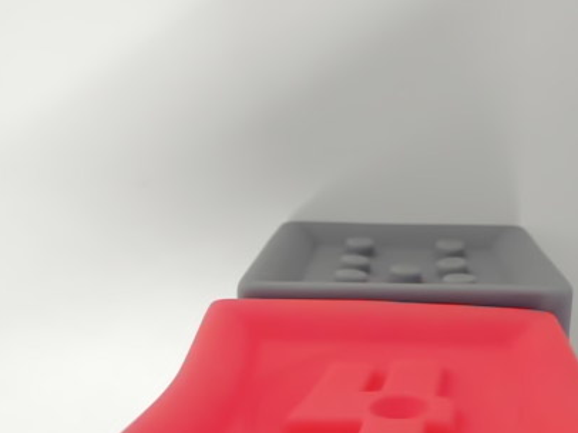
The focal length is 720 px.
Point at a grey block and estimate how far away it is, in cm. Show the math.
Location: (335, 261)
Edges: (262, 250), (566, 280)
Size in pixels = √((566 - 262)² + (280 - 250)²) = 305 px
True size ≈ 5.8 cm
Depth = focal length × true size / size in pixels = 720 × 5.8 / 305 = 13.7 cm
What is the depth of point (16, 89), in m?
0.159
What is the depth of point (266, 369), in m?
0.096
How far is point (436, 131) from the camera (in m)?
0.160
